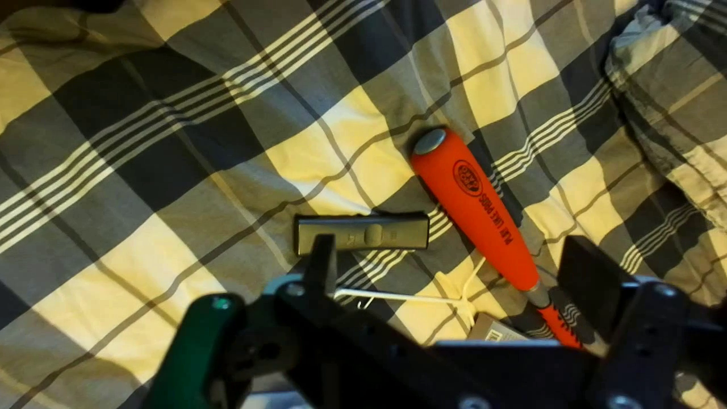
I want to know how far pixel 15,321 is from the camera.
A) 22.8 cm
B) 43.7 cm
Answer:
B)
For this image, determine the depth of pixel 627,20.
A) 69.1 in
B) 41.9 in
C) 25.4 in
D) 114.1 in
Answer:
C)
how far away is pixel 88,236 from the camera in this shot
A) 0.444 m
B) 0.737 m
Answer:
A)
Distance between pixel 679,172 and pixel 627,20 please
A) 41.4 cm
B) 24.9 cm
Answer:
B)
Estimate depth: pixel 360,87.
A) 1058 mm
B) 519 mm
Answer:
B)
